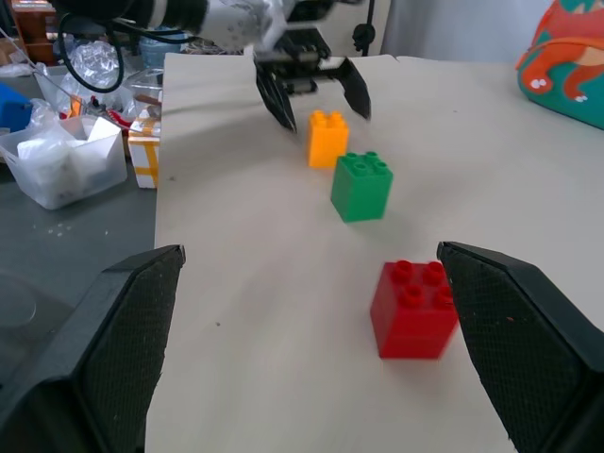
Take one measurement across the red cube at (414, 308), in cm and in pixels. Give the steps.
Actual span ~ 4.8 cm
Edge pixels: (414, 262), (414, 358)
Apparent span = 358 - 262 = 96 px
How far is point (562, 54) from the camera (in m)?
0.481
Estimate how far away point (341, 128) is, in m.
0.321
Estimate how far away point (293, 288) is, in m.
0.227
